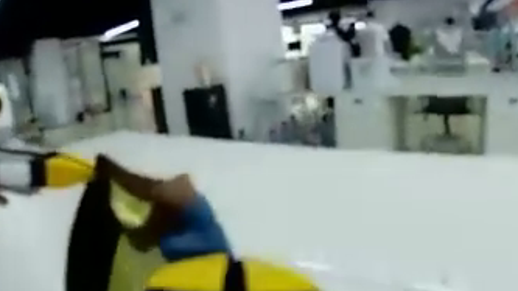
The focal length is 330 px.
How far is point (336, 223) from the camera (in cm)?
62.4
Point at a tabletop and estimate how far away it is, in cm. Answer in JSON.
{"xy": [462, 198], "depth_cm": 58.2}
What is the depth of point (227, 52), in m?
2.961
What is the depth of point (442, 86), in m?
2.176
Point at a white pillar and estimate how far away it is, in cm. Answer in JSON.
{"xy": [213, 28], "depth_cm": 299.3}
